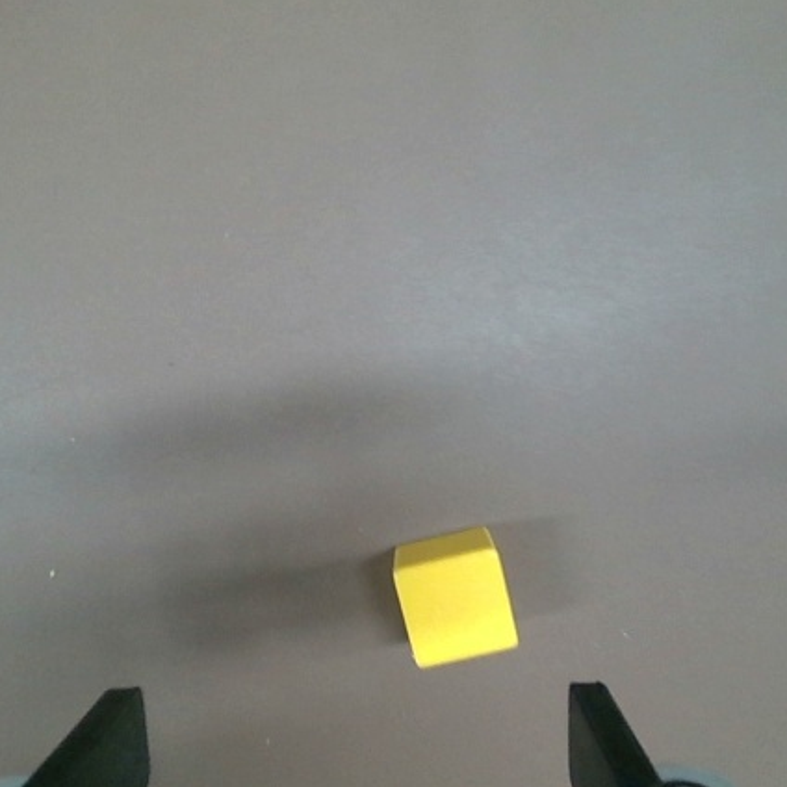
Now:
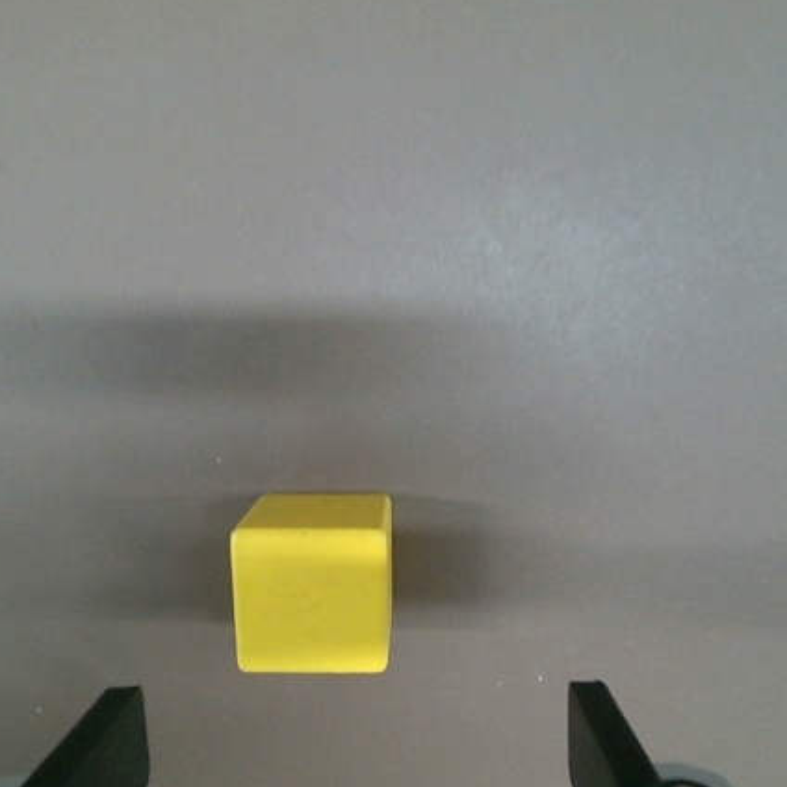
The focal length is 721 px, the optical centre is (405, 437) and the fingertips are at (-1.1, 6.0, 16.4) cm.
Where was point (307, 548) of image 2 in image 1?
[446, 572]
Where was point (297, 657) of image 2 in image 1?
[455, 649]
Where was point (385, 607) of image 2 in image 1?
[506, 603]
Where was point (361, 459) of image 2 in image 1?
[455, 503]
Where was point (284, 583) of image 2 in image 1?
[436, 600]
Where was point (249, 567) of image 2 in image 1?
[409, 593]
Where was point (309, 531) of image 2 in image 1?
[444, 561]
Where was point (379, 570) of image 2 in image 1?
[499, 576]
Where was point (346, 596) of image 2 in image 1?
[480, 599]
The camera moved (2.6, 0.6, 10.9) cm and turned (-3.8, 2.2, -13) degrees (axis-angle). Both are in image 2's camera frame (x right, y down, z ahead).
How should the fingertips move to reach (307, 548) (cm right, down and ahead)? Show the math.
Match in image 1: (446, 572)
Lens distortion: small
Without the rotation = (446, 572) rotated by (3.8, -2.2, 13) degrees = (393, 526)
Shift in x = 393 - 307 = 86 px
Pixels from centre = 393 - 405 = -12 px
Depth = (focal length * move right - pixels from centre * move ahead) / shift = (721 * 2.6 - (-12) * 10.9) / 86 = (1874.6 - (-130.8)) / 86 = 2005.4 / 86 = 23.3 cm
Right of the camera = (x - centre x) * depth / focal length = (307 - 405) * 23.3 / 721 = -3.2 cm
Down from the camera = (y - centre y) * depth / focal length = (548 - 437) * 23.3 / 721 = 3.6 cm
From the fingertips = (right, down, depth) - fingertips = (-3.2, 3.6, 23.3) - (-1.1, 6.0, 16.4) = (-2.1, -2.4, 6.9) cm
Would the fingertips close on that exact spot? no
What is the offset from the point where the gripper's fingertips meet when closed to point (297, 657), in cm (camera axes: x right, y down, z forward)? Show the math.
Match in image 1: (455, 649)
Lens distortion: small
Without the rotation = (455, 649) rotated by (3.8, -2.2, 13) degrees = (384, 601)
Shift in x = 384 - 297 = 87 px
Pixels from centre = 384 - 405 = -21 px
Depth = (focal length * move right - pixels from centre * move ahead) / shift = (721 * 2.6 - (-21) * 10.9) / 87 = (1874.6 - (-228.9)) / 87 = 2103.5 / 87 = 24.2 cm
Right of the camera = (x - centre x) * depth / focal length = (297 - 405) * 24.2 / 721 = -3.6 cm
Down from the camera = (y - centre y) * depth / focal length = (657 - 437) * 24.2 / 721 = 7.4 cm
From the fingertips = (right, down, depth) - fingertips = (-3.6, 7.4, 24.2) - (-1.1, 6.0, 16.4) = (-2.5, 1.4, 7.8) cm
Would the fingertips close on that exact spot? no
